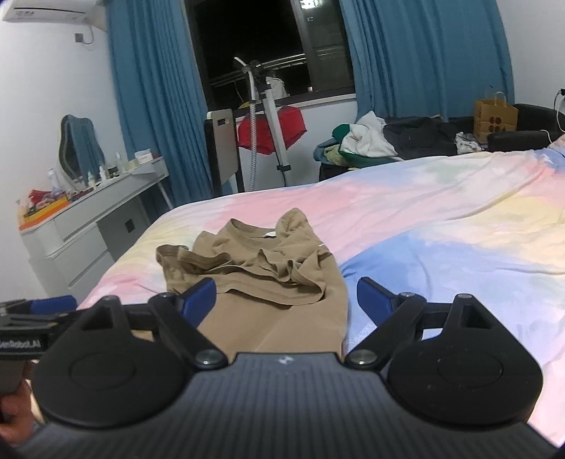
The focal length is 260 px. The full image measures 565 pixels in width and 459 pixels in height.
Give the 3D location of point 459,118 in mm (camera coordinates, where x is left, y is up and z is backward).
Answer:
(-1191, 697, -1427)

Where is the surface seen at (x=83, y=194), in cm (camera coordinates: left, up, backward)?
(115.8, 14.2, -115.4)

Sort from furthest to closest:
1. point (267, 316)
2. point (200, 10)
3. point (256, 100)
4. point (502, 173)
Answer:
1. point (200, 10)
2. point (256, 100)
3. point (502, 173)
4. point (267, 316)

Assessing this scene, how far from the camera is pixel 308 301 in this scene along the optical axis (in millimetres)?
288

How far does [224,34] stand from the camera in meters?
1.736

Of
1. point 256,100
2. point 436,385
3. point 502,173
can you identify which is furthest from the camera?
point 256,100

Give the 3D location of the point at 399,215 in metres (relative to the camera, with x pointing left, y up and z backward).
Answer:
(-0.226, 0.008, -0.493)

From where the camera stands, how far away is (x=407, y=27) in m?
1.245

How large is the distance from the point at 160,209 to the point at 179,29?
1490 millimetres

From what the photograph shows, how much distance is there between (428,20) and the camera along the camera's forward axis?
1.165m

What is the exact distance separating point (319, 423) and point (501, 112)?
186.6cm

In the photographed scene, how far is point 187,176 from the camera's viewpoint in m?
1.936

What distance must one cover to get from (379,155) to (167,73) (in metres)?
1.618

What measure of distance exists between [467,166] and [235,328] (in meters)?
0.703

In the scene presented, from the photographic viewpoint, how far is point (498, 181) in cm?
49.9

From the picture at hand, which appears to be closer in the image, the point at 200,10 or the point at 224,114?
the point at 224,114

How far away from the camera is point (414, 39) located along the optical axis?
1.280 metres

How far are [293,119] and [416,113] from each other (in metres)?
0.853

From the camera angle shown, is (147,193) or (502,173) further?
(147,193)

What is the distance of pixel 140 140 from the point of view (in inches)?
73.10

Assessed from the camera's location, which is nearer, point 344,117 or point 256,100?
point 256,100

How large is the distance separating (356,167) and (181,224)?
95.5cm

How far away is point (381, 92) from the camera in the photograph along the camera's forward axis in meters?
1.484
